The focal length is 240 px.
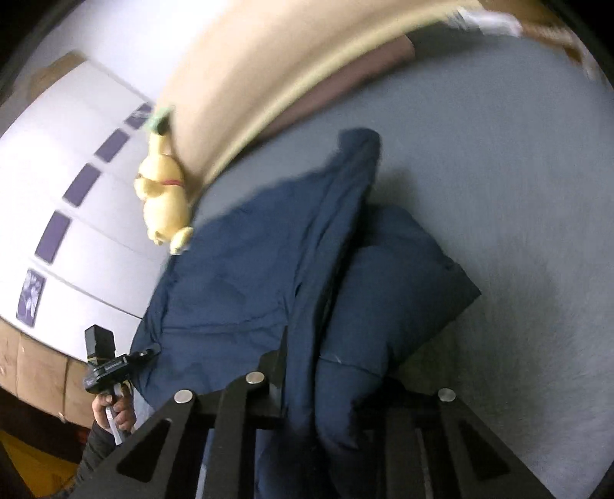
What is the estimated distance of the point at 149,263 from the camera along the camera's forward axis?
4.161 feet

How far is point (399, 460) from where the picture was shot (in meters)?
0.043

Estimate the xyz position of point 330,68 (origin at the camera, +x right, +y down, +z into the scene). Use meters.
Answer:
(0.039, -0.389, 0.329)

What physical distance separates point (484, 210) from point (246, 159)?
1.952ft

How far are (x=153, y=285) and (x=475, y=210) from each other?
160.7cm

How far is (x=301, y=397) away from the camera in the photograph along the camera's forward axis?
0.249 feet

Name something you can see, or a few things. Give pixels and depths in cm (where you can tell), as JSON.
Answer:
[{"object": "bed cover", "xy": [517, 172]}, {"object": "headboard", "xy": [276, 65]}, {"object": "plush toy", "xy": [165, 200], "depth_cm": 54.7}, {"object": "jacket", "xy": [245, 276]}, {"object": "sleeve", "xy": [403, 291]}, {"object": "white wardrobe", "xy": [77, 191]}]

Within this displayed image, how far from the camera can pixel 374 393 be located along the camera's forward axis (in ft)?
0.248

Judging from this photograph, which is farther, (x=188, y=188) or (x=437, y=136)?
(x=188, y=188)

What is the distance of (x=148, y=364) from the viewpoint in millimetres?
280

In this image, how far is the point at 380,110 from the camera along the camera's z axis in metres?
0.311

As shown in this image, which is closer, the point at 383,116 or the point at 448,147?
the point at 448,147

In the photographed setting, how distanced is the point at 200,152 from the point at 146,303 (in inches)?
43.53

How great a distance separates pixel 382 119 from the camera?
0.969ft

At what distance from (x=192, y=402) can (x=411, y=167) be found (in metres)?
0.266

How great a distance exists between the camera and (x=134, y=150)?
3.878ft

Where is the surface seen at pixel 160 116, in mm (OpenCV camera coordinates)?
(-458, -471, 495)

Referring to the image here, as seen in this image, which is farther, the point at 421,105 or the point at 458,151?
the point at 421,105
